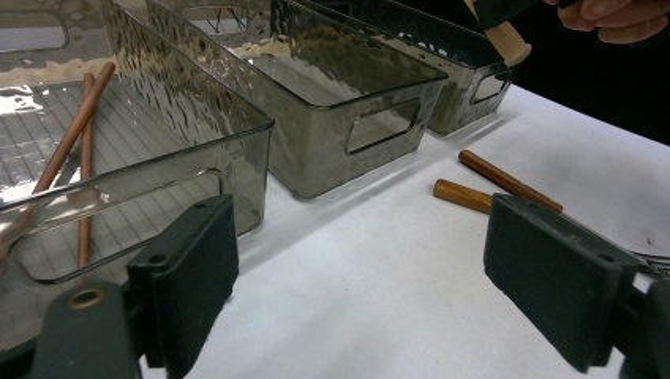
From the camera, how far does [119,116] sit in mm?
289

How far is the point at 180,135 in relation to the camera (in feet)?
0.92

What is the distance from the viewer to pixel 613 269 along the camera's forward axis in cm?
6.1

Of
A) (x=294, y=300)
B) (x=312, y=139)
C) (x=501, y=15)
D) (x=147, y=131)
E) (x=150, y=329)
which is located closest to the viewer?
(x=150, y=329)

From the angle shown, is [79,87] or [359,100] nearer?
[359,100]

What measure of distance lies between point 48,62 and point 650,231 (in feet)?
1.83

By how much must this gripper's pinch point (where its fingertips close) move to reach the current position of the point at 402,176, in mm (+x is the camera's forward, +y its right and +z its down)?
(186, 49, -20)

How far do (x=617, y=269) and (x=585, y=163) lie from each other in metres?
0.40

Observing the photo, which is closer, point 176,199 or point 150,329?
point 150,329

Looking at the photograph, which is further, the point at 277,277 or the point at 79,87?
the point at 79,87

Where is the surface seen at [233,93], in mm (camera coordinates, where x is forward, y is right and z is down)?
(200, -60, -56)

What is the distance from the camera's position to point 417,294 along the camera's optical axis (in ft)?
0.68

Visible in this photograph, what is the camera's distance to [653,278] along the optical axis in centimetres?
25.3

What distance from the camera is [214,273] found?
81 mm

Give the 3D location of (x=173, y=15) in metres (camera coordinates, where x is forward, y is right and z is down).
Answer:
(0.295, -0.141, -0.152)

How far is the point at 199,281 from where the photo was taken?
73 millimetres

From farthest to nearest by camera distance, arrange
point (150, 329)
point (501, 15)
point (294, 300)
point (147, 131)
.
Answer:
point (147, 131) → point (501, 15) → point (294, 300) → point (150, 329)

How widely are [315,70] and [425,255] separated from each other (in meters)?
0.28

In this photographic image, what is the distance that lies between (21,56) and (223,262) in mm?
342

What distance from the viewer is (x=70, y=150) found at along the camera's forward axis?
232 millimetres

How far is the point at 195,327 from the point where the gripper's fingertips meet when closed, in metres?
0.06

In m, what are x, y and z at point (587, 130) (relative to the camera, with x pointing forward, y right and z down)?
(0.462, 0.342, -0.081)

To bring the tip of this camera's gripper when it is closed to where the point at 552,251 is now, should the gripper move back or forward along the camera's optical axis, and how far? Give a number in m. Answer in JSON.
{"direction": "back", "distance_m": 0.039}

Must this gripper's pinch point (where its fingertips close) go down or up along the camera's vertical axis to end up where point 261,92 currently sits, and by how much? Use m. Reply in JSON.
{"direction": "up", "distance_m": 0.074}

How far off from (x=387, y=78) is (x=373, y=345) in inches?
9.84

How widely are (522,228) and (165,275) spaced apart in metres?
0.08

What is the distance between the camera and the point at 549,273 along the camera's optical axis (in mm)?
75
